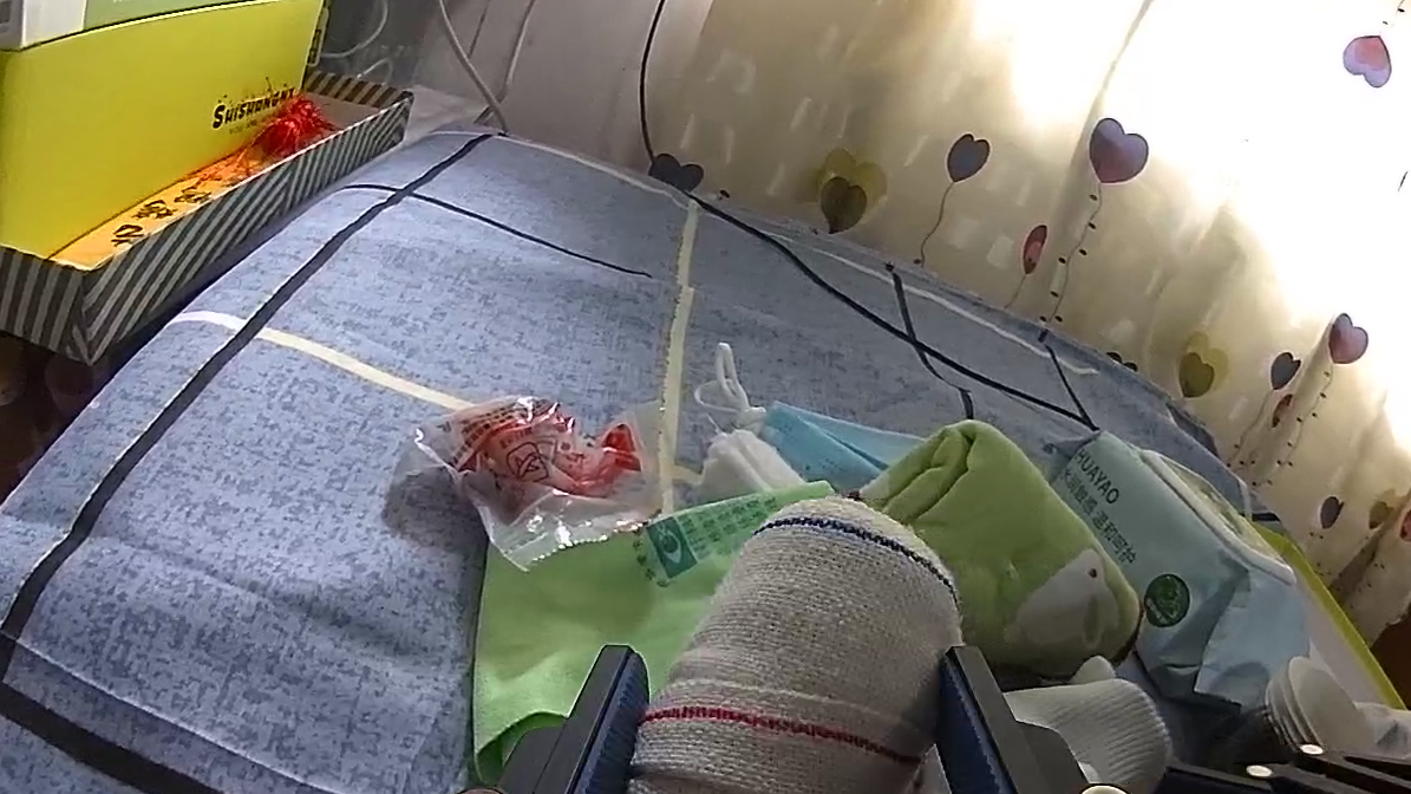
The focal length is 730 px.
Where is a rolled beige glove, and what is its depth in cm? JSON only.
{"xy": [799, 715], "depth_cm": 10.0}
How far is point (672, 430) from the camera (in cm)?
27.7
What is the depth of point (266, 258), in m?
0.232
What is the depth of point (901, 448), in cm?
28.1
